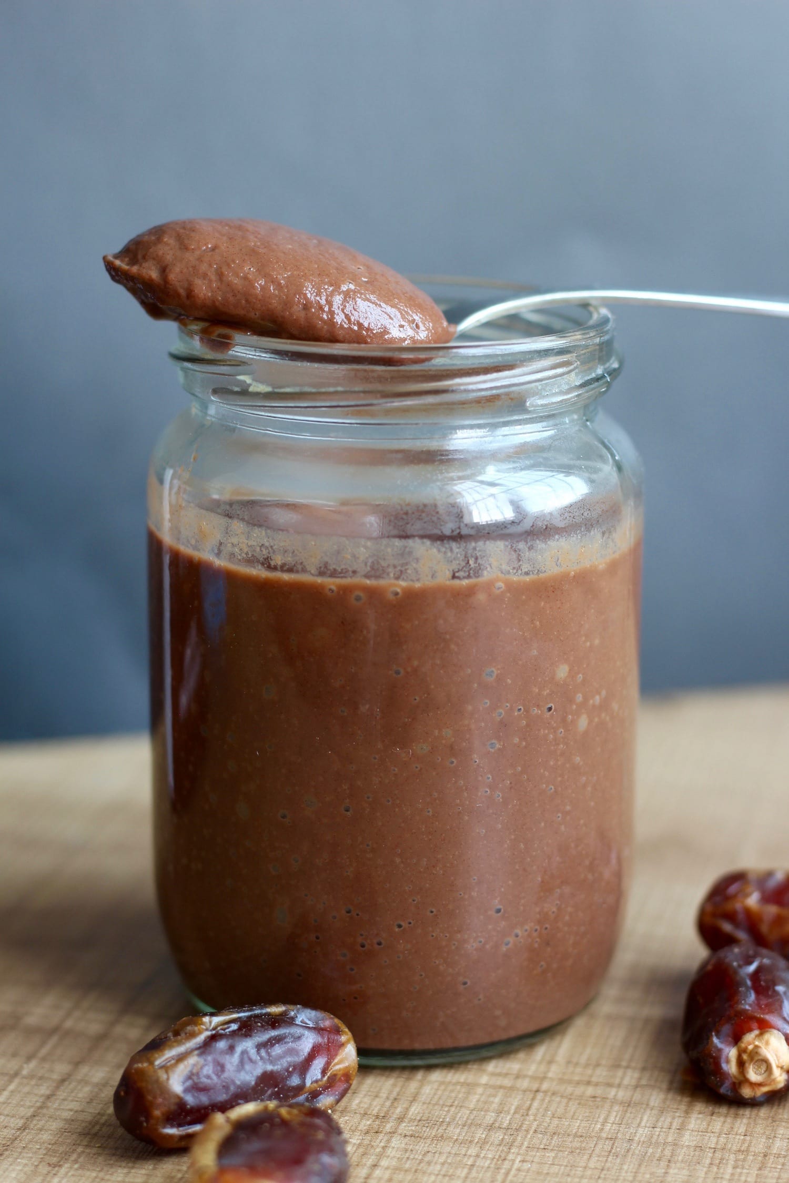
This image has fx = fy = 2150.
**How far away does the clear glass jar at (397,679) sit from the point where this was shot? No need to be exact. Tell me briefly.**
Measured from the camera, the clear glass jar at (397,679) is 32 cm away.

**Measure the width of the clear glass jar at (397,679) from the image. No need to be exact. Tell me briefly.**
The real-world width of the clear glass jar at (397,679) is close to 7 cm.

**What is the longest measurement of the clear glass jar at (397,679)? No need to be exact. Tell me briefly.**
Tip to tip, the clear glass jar at (397,679) measures about 12 cm.

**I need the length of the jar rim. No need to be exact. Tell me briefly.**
End to end, the jar rim spans about 6 cm.

